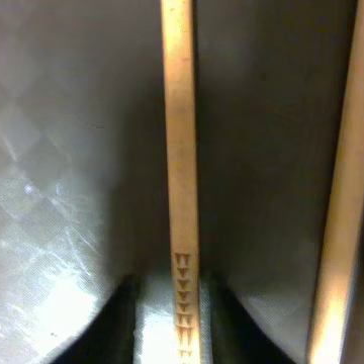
Query: Length of the straight line joining point [139, 20] and point [186, 271]? (Unit: centimetres) Roughly is fine. Answer in JSON.
Result: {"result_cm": 7}
Query: Length of the straight line joining point [196, 296] and point [217, 76]? (Unit: centimetres) Roughly is fine. Answer in JSON.
Result: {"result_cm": 6}
Query: Length of the straight line joining point [284, 51] and point [112, 248]? (Unit: centimetres) Roughly is fine. Answer in JSON.
Result: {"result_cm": 7}
Query: Find the depth of point [112, 248]. (Unit: centimetres) Roughly is fine. Answer in JSON.
Result: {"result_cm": 10}
Query: How far back from the lens is point [284, 51]? (Unit: centimetres) Roughly is fine. Answer in JSON.
Result: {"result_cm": 9}
Query: Give me the range from the camera to point [186, 271]. (Unit: centimetres) Roughly is fine. Answer in JSON.
Result: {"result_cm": 9}
Query: the depth at point [139, 20]? (Unit: centimetres) Roughly is fine. Answer in JSON.
Result: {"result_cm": 9}
